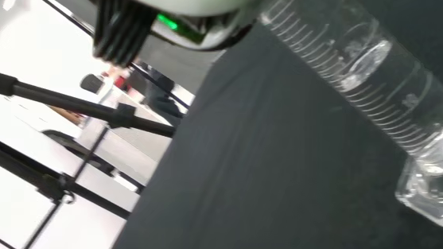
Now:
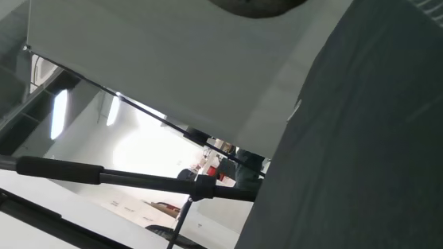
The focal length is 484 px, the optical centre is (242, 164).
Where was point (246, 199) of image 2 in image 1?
[164, 134]
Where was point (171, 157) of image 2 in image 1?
[76, 58]
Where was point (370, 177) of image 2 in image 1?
[286, 157]
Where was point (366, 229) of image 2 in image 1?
[277, 203]
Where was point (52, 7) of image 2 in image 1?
out of view
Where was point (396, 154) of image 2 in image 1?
[311, 144]
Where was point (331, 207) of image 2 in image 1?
[249, 172]
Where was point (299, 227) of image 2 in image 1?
[217, 181]
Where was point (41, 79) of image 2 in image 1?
out of view
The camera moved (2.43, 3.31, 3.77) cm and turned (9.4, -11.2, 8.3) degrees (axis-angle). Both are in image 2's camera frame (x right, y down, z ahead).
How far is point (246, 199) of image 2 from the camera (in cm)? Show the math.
Match in image 1: (164, 134)
Lens distortion: small
With the camera's turn undone = (164, 134) rotated by (-9.4, 11.2, -8.3) degrees = (261, 218)
Disparity in y = 218 - 199 = 19 px
Pixels from centre = 218 - 164 = 54 px
Depth = (focal length · move down - pixels from centre · move ahead) / disparity = (484 · 3.31 - 54 · 3.77) / 19 = (1602.04 - 203.58) / 19 = 1398.46 / 19 = 73.6 cm
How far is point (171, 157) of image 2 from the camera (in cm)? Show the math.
Match in image 1: (76, 58)
Lens distortion: small
With the camera's turn undone = (76, 58) rotated by (-9.4, 11.2, -8.3) degrees = (171, 159)
Disparity in y = 159 - 157 = 2 px, too small to triangulate
Estimated depth ≈ 712.5 cm
